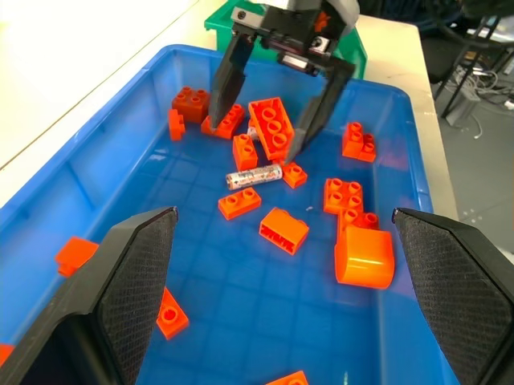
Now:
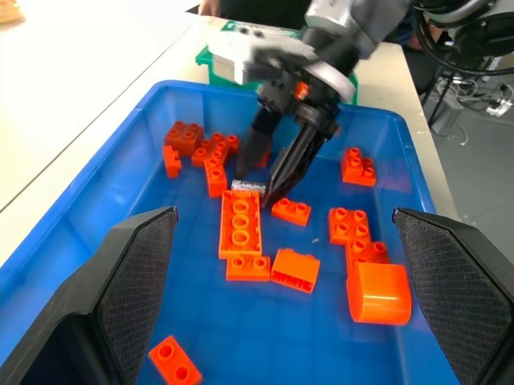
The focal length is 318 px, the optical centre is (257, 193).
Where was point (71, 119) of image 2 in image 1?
[81, 79]
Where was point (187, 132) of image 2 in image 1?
[194, 98]
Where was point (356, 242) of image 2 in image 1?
[348, 211]
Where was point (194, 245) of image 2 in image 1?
[192, 203]
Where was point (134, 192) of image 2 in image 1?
[137, 151]
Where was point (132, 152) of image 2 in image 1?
[137, 111]
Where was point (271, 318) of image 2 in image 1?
[259, 275]
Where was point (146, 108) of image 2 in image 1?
[153, 70]
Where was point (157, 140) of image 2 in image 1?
[162, 103]
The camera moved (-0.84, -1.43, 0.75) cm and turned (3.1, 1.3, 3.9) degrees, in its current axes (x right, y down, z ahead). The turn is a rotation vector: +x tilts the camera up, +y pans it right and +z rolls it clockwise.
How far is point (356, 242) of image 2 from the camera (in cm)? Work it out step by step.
In image 1: (348, 211)
Lens distortion: small
Without the rotation = (348, 211) rotated by (-3.1, -1.3, -3.9) degrees = (342, 222)
Shift in y = 222 - 242 = -20 px
Pixels from centre = 222 - 193 = 29 px
Depth = (focal length * move down - pixels from centre * move ahead) / shift = (318 * (-1.43) - 29 * 0.75) / (-20) = (-454.74 - 21.75) / (-20) = -476.49 / (-20) = 23.8 cm
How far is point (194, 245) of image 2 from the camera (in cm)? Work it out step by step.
In image 1: (192, 203)
Lens distortion: small
Without the rotation = (192, 203) rotated by (-3.1, -1.3, -3.9) degrees = (186, 225)
Shift in y = 225 - 245 = -20 px
Pixels from centre = 225 - 193 = 32 px
Depth = (focal length * move down - pixels from centre * move ahead) / shift = (318 * (-1.43) - 32 * 0.75) / (-20) = (-454.74 - 24) / (-20) = -478.74 / (-20) = 23.9 cm
